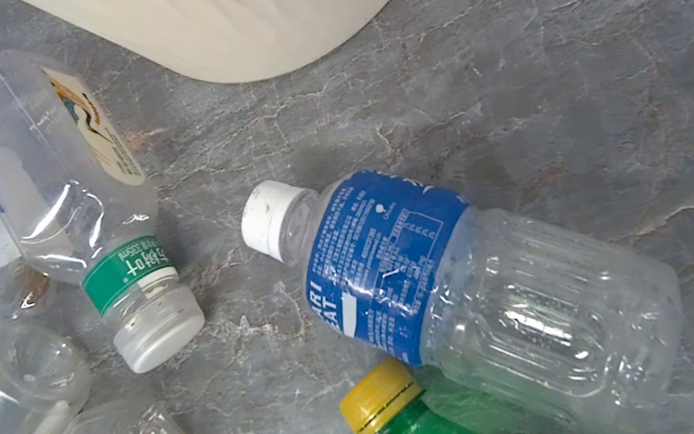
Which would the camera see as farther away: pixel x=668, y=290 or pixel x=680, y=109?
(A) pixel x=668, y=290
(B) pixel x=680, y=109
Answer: (B) pixel x=680, y=109
